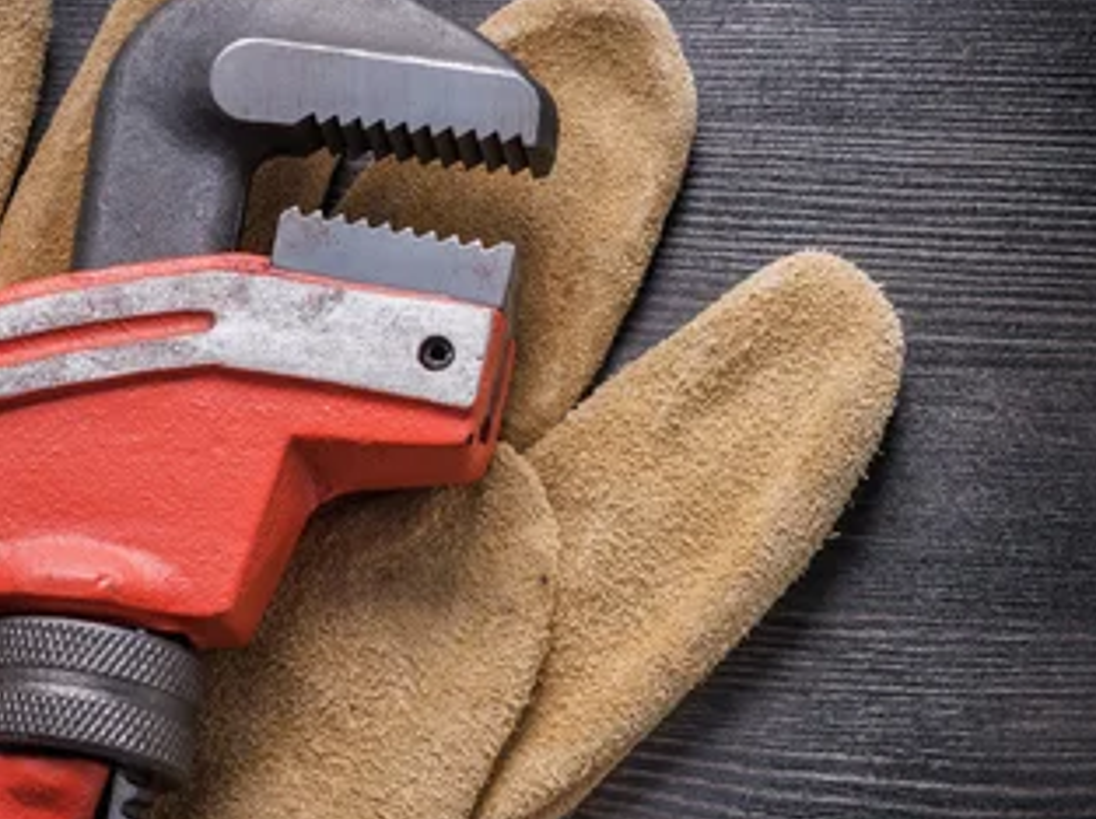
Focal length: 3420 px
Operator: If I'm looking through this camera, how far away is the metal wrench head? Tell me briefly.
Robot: About 46.4 cm from the camera.
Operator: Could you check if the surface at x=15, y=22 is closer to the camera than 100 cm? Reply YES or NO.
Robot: YES.
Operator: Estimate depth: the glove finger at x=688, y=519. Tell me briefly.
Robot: Looks like 48.3 cm.
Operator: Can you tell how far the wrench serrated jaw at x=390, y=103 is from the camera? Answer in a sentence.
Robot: The wrench serrated jaw at x=390, y=103 sits about 46.5 cm away.
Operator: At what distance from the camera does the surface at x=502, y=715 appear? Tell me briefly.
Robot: Depth: 47.7 cm.
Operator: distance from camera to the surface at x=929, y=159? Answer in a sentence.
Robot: I'd estimate 49.7 cm.
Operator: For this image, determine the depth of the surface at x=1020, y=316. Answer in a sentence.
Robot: I'd estimate 49.4 cm.
